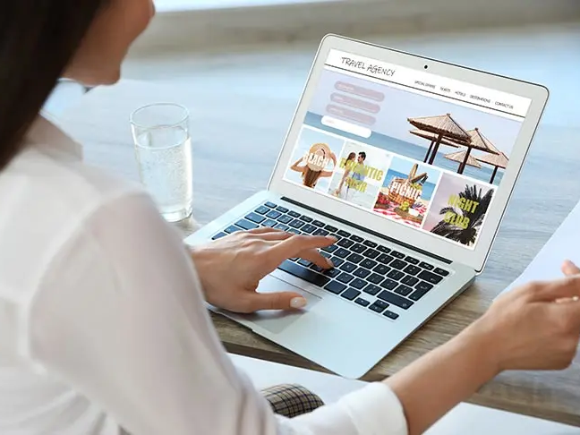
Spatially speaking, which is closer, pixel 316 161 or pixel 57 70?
pixel 57 70

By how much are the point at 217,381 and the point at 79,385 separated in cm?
11

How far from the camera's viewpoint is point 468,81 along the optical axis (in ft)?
3.66

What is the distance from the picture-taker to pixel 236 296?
3.24ft

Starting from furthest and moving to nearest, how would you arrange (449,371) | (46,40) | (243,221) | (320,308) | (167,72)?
(167,72)
(243,221)
(320,308)
(449,371)
(46,40)

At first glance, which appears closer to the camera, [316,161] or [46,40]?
[46,40]

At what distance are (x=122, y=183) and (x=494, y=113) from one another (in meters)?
0.63

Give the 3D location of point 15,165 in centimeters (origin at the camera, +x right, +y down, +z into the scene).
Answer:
(-21, -4, 62)

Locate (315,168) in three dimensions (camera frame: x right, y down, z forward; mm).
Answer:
(38, -73, 1211)

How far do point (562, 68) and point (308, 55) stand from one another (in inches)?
27.6

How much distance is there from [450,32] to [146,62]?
0.91m

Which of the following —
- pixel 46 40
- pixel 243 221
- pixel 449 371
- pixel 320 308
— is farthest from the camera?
pixel 243 221

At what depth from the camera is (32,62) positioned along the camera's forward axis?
23.3 inches

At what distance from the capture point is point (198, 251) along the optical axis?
3.44 feet

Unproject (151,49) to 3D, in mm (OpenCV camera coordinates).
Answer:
(-425, -516, 2491)

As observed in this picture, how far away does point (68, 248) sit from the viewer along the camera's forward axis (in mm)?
590

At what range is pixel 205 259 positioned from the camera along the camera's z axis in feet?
3.38

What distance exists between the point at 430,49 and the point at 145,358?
187 cm

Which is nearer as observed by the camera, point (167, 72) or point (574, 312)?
point (574, 312)

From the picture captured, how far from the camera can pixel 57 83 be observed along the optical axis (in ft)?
2.07

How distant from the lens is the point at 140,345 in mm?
619

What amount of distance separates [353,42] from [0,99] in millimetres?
711

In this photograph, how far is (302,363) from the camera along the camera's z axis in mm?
924
